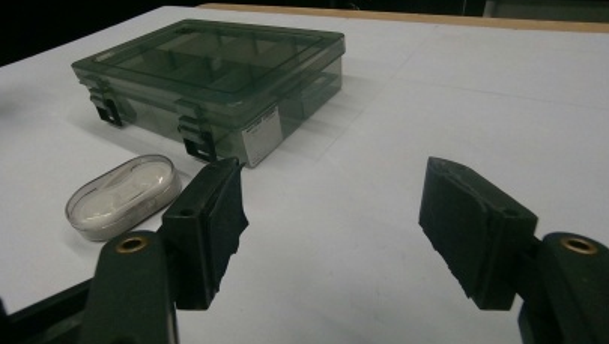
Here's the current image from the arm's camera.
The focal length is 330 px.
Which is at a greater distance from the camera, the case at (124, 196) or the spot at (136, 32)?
the spot at (136, 32)
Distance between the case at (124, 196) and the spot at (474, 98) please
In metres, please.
roughly 0.257m
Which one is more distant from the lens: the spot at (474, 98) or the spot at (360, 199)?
the spot at (474, 98)
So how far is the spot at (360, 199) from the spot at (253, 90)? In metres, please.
roughly 0.091m
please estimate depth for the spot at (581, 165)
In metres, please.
roughly 0.188m
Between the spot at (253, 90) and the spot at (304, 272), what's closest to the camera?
the spot at (304, 272)
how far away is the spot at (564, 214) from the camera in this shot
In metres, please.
roughly 0.165m
